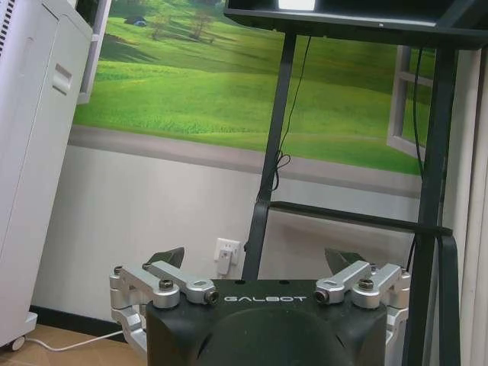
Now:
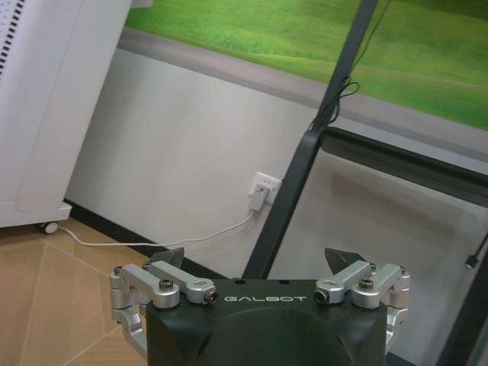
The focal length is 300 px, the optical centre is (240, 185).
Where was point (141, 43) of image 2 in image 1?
[84, 136]
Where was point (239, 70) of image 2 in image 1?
[184, 150]
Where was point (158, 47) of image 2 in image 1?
[103, 138]
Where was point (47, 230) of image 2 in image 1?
[14, 347]
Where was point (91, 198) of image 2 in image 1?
[54, 297]
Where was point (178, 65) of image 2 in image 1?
[125, 153]
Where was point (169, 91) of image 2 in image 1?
[120, 178]
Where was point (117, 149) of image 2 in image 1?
[75, 241]
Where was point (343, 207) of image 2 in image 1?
[298, 253]
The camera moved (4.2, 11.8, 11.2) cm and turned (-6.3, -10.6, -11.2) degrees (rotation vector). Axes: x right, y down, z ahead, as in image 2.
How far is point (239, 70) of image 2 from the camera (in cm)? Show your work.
Same point in image 1: (184, 150)
Lens distortion: small
Without the rotation = (184, 150) rotated by (6.3, 10.6, 11.2) degrees = (250, 112)
Shift in y = 112 − 70 = 42 px
Pixels from centre = 112 − 185 = -73 px
Depth = (focal length × move down − pixels from centre × move ahead) / shift = (300 × 11.8 − (-73) × 11.2) / 42 = (3540 − (-817.6)) / 42 = 4357.6 / 42 = 103.8 cm
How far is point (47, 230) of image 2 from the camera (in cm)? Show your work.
Same point in image 1: (14, 347)
Lens distortion: small
Without the rotation = (14, 347) rotated by (6.3, 10.6, 11.2) degrees = (79, 257)
Shift in x = 79 − 47 = 32 px
Pixels from centre = 79 − 240 = -161 px
Depth = (focal length × move right − pixels from centre × move ahead) / shift = (300 × 4.2 − (-161) × 11.2) / 32 = (1260 − (-1803.2)) / 32 = 3063.2 / 32 = 95.7 cm
